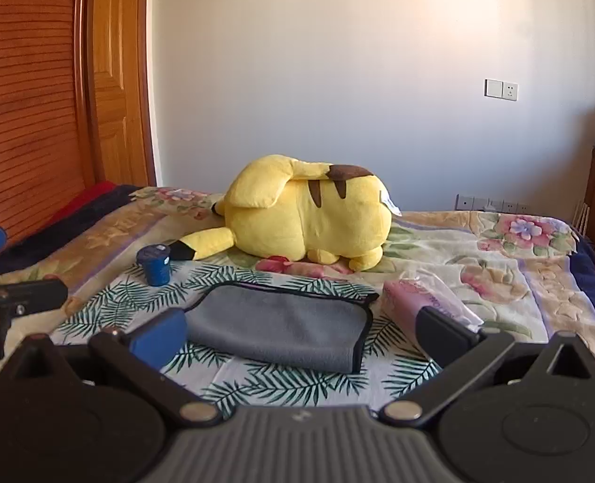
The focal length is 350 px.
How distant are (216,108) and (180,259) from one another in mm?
1327

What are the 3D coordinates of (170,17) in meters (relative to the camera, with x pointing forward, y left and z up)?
(1.615, 0.742, 1.287)

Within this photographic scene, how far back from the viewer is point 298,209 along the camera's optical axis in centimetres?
76.2

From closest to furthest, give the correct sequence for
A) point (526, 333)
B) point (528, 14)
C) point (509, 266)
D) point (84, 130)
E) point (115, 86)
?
point (526, 333)
point (509, 266)
point (84, 130)
point (528, 14)
point (115, 86)

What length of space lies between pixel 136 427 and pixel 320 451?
0.104 ft

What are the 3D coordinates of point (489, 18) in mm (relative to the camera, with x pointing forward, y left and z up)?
(1206, -906, 1048)

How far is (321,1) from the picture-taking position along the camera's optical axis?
1406 millimetres

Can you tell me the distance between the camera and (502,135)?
1.43 metres

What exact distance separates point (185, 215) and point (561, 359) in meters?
1.02

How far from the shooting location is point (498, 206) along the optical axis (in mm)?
1577

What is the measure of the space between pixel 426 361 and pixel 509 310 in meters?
0.26

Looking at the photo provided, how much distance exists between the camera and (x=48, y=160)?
0.79 metres

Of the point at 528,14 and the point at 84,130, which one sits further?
the point at 528,14

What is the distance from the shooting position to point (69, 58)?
76.6 centimetres

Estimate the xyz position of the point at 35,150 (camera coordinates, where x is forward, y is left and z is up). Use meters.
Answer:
(0.735, 0.726, 0.242)

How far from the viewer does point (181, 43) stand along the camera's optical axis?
1.67m

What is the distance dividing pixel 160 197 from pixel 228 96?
93.1cm

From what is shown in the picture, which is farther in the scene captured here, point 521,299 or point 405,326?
point 521,299

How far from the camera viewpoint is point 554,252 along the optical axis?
0.75 meters

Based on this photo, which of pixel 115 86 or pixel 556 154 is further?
pixel 115 86

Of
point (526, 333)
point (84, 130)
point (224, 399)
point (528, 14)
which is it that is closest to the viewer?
point (224, 399)

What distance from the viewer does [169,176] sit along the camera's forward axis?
6.810ft

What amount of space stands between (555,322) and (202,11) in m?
2.04
